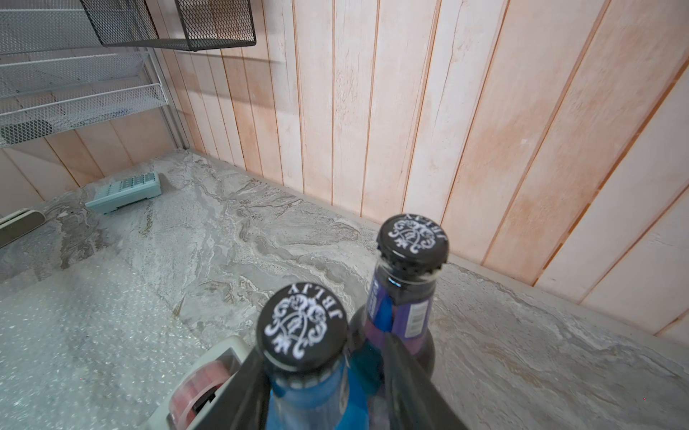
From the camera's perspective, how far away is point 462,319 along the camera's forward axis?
0.288 meters

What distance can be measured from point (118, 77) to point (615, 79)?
85.0 centimetres

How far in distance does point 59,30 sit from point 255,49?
1.283ft

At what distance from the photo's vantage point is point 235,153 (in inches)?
24.77

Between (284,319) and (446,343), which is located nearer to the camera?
(284,319)

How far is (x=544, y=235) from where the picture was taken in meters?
0.293

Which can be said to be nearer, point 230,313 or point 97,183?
point 230,313

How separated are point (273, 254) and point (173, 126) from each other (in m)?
0.581

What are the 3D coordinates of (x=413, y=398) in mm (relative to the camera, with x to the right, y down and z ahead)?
(22, 47, 64)

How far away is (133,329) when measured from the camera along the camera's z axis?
0.998 feet

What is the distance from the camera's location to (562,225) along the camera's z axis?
278 millimetres

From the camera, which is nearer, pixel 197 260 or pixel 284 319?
pixel 284 319

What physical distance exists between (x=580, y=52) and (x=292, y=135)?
401 millimetres

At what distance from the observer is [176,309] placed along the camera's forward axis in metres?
0.323

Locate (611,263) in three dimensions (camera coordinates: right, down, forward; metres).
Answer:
(0.309, 0.053, 0.265)

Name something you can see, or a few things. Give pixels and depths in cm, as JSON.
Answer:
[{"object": "purple wine bottle", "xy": [403, 308], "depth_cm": 10.3}]

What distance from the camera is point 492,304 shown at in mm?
300

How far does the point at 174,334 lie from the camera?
11.67 inches
